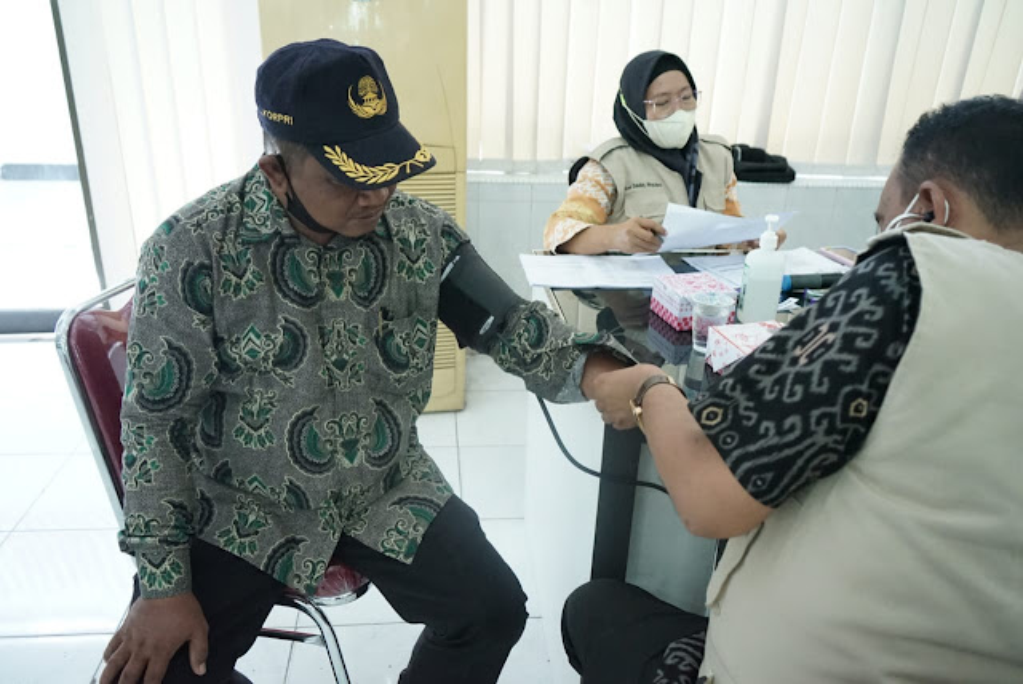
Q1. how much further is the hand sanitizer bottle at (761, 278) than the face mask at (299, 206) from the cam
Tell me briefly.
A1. Estimated 17 centimeters.

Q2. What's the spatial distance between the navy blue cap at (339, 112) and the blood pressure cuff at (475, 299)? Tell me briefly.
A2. Around 33 centimeters, point to point.

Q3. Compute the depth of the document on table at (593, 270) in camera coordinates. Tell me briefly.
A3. Roughly 150 centimeters.

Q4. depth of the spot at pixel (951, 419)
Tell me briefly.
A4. Roughly 71 centimeters from the viewpoint.

